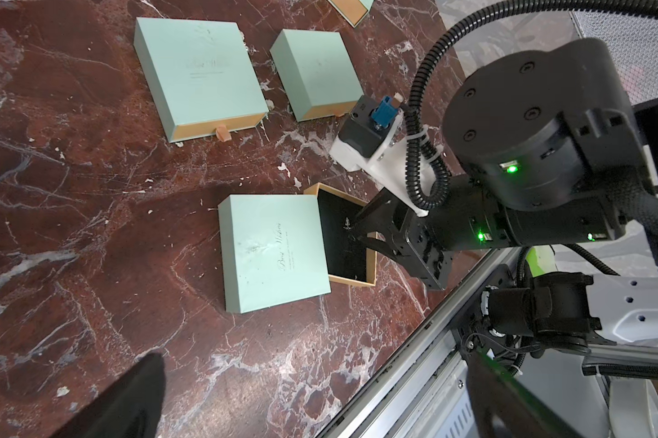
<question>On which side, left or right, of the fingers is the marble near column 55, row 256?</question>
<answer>left</answer>
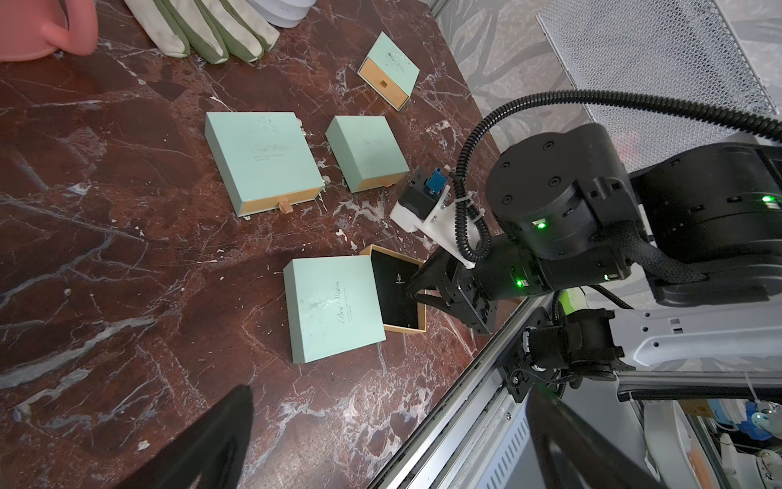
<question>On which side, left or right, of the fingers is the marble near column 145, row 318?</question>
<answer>left</answer>
